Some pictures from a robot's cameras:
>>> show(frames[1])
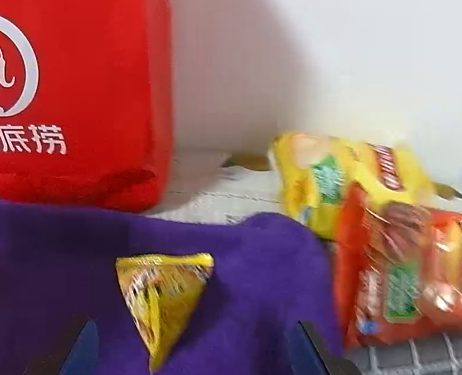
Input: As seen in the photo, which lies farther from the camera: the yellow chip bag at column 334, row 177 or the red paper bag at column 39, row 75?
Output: Ranking the yellow chip bag at column 334, row 177 and the red paper bag at column 39, row 75 by depth, the farther comes out as the yellow chip bag.
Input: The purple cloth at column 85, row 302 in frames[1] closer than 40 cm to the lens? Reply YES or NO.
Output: YES
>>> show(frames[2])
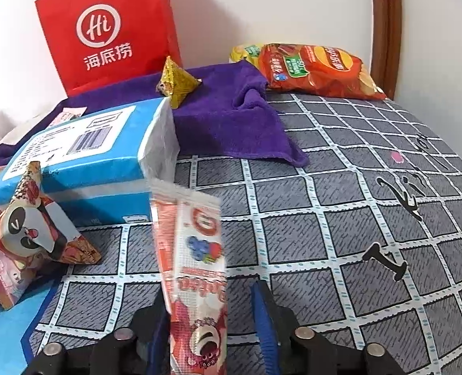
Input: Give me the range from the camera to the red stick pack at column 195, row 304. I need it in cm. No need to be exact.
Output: The distance from the camera to the red stick pack at column 195, row 304 comes out to 9 cm.
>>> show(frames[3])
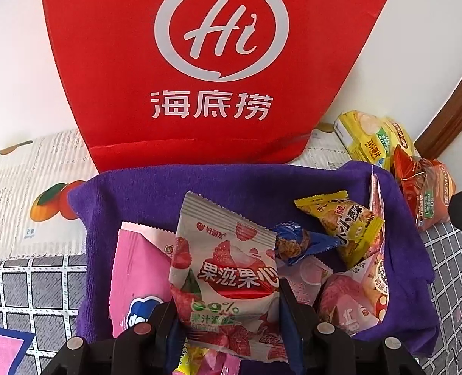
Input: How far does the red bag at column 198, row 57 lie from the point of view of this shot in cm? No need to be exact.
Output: The red bag at column 198, row 57 lies at roughly 14 cm from the camera.
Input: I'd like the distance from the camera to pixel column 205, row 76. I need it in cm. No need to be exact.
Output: The distance from the camera to pixel column 205, row 76 is 15 cm.
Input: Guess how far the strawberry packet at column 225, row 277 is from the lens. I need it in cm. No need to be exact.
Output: Measured from the camera, the strawberry packet at column 225, row 277 is 9 cm away.
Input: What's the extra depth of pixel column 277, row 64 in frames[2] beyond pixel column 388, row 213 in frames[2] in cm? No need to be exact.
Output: Relative to the camera, pixel column 277, row 64 in frames[2] is deeper than pixel column 388, row 213 in frames[2] by 17 cm.
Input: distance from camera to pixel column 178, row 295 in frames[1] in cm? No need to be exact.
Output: Looking through the camera, pixel column 178, row 295 in frames[1] is about 20 cm away.
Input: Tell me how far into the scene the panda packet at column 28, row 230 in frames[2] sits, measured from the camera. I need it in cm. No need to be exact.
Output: Looking through the camera, the panda packet at column 28, row 230 in frames[2] is about 10 cm away.
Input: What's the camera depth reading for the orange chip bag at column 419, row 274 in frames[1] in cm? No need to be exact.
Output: The scene depth at the orange chip bag at column 419, row 274 in frames[1] is 22 cm.
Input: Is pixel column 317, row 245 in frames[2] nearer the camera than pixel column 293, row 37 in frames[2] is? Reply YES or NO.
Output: YES
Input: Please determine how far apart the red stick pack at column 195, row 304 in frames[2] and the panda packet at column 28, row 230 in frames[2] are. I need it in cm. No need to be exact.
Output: The estimated distance from the panda packet at column 28, row 230 in frames[2] to the red stick pack at column 195, row 304 in frames[2] is 10 cm.
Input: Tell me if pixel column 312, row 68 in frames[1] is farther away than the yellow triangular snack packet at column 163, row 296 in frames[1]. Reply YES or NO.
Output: YES
